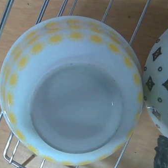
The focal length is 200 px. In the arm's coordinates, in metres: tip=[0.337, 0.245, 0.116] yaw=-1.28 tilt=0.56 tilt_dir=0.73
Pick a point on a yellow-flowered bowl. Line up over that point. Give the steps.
Yellow-flowered bowl: at (76, 102)
Going straight down, the gripper lands at: (84, 144)
Error right in the image ≈ -0.005 m
Error up in the image ≈ 0.025 m
Image right, in the arm's axes = (cos(yaw), sin(yaw)) = (cos(-1.28), sin(-1.28)) = (0.287, -0.958)
Image up, in the arm's axes = (-sin(yaw), cos(yaw)) = (0.958, 0.287)
Move = error right × image right + error up × image up = -0.005 × (0.287, -0.958) + 0.025 × (0.958, 0.287) = (0.023, 0.012) m
New position = tip + move = (0.337, 0.245) + (0.023, 0.012) = (0.360, 0.257) m
Length of the move = √(0.023² + 0.012²) = 0.026 m
Lined up before the move (within 0.02 m)? 0.026 ≥ 0.02, so no
